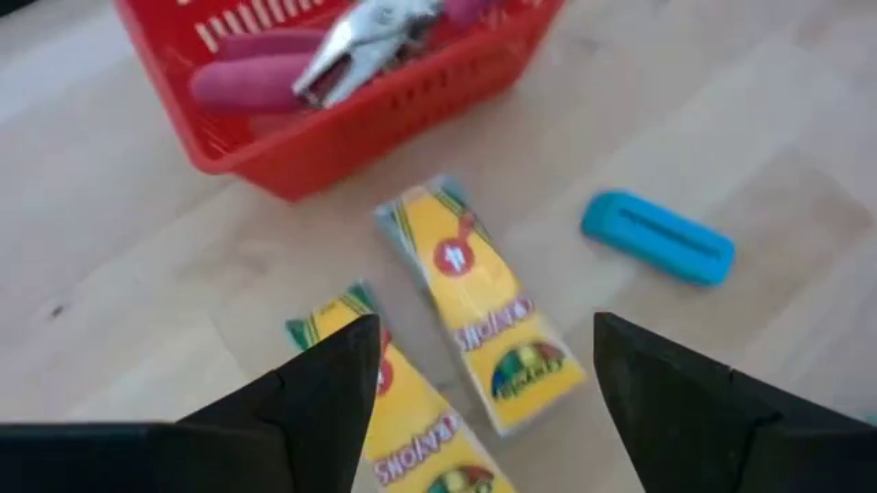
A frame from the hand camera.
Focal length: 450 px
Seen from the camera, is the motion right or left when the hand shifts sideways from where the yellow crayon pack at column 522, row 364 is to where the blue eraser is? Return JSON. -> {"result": "right"}
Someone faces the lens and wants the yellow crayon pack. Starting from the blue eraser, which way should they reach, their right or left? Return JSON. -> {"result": "right"}
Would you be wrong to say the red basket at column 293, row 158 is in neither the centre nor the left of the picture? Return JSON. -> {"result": "yes"}
